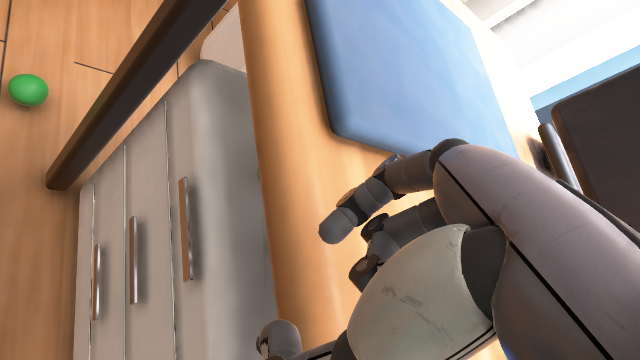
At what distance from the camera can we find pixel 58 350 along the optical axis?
72.3 centimetres

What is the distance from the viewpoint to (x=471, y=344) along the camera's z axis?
77mm

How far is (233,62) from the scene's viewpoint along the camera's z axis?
1.031m

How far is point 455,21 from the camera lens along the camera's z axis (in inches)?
17.96

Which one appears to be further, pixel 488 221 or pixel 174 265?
pixel 174 265

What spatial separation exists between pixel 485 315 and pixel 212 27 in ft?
4.610

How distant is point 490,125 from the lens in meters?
0.403

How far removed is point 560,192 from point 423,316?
3.7 centimetres

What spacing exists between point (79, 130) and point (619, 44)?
3.261 ft

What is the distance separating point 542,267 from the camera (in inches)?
2.55

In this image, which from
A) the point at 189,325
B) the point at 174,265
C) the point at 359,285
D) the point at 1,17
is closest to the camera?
the point at 359,285

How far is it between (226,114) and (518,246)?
476mm

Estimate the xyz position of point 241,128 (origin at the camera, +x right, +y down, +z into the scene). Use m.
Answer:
(-0.102, -0.067, 0.520)

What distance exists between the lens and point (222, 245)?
1.444 ft

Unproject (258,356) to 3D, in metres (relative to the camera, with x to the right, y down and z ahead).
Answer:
(-0.064, 0.185, 0.417)

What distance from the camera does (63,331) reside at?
739mm

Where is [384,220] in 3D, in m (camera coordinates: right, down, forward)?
(0.024, 0.015, 0.148)

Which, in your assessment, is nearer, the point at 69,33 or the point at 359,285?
the point at 359,285

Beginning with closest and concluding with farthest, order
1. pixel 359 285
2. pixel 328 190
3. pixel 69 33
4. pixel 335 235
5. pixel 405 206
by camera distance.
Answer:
pixel 359 285 < pixel 335 235 < pixel 328 190 < pixel 405 206 < pixel 69 33

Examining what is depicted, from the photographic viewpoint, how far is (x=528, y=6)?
3.185ft

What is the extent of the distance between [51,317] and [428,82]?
0.786 meters

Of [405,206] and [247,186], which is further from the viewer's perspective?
[247,186]

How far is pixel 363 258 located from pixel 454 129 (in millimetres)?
224
